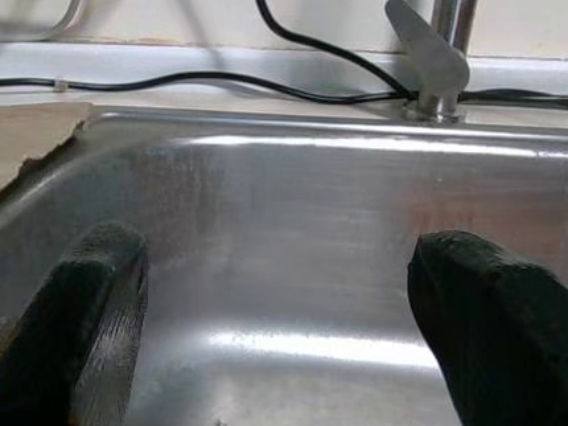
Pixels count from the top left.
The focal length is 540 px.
<question>Work out how far point <346, 269> is from the camera's viewpoint.</question>
<answer>39.2 cm</answer>
<question>Work out how far point <119, 383> is from the camera's viewpoint.</question>
<answer>8.0 cm</answer>
<question>Work out how far point <151, 181> is from the camera's viewpoint.</question>
<answer>33.4 cm</answer>
